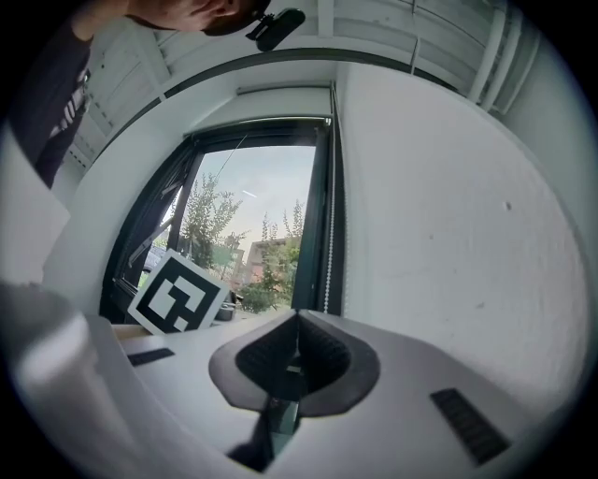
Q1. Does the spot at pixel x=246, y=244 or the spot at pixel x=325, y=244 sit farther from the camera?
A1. the spot at pixel x=246, y=244

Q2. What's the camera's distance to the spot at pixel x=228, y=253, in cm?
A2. 50.6 cm

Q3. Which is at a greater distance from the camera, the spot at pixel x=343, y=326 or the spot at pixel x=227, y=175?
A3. the spot at pixel x=227, y=175

